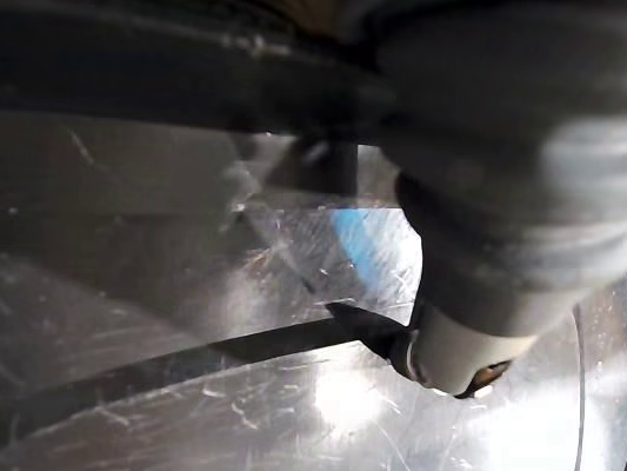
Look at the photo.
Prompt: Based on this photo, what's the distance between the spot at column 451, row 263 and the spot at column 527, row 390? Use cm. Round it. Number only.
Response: 11

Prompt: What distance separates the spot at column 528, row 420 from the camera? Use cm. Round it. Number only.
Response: 13

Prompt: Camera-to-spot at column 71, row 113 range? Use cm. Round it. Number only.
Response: 8

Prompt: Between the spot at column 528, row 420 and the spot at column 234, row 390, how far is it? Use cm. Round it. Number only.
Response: 11

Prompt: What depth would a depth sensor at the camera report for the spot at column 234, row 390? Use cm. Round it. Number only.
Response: 10

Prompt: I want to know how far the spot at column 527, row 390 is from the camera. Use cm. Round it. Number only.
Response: 13

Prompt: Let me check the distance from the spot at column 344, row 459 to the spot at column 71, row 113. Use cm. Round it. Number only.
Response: 12

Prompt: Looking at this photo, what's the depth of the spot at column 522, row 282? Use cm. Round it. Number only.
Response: 5

